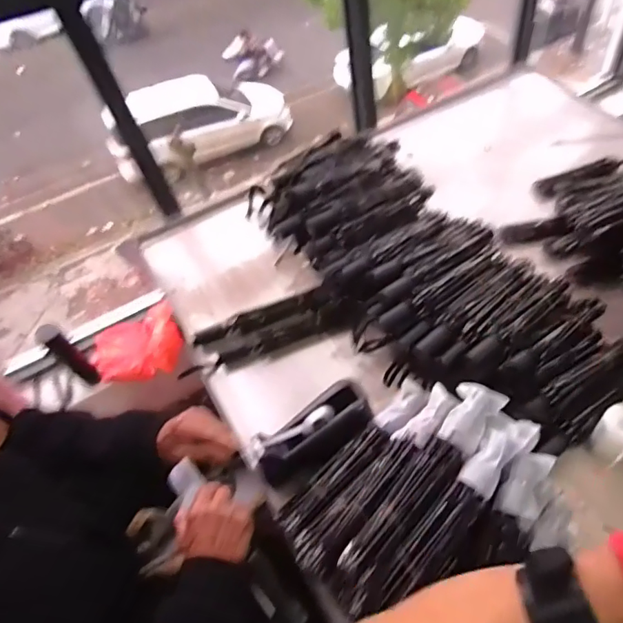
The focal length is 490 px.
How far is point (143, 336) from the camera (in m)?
1.365
